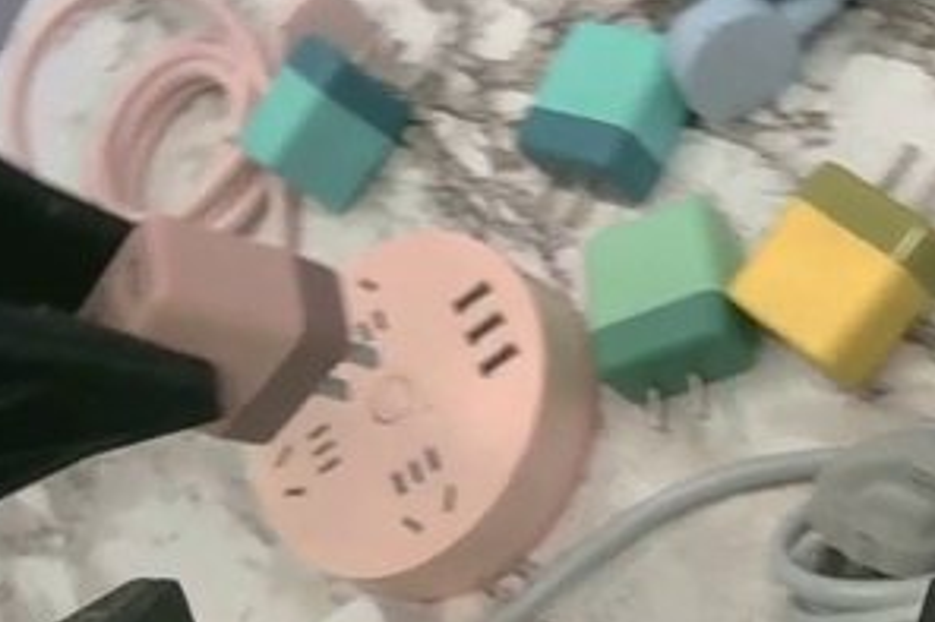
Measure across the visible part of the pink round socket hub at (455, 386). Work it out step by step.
True size ≈ 10.1 cm
Endpoints: (363, 585), (512, 265)
Apparent size = √((512 − 363)² + (585 − 265)²) = 353 px
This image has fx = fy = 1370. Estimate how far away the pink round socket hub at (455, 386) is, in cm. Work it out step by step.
Depth = focal length × true size / apparent size = 1370 × 10.1 / 353 = 39.2 cm
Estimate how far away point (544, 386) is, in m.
0.379
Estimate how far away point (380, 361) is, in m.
0.411
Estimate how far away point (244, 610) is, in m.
0.449
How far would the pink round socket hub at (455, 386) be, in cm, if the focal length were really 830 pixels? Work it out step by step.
Depth = focal length × true size / apparent size = 830 × 10.1 / 353 = 23.7 cm
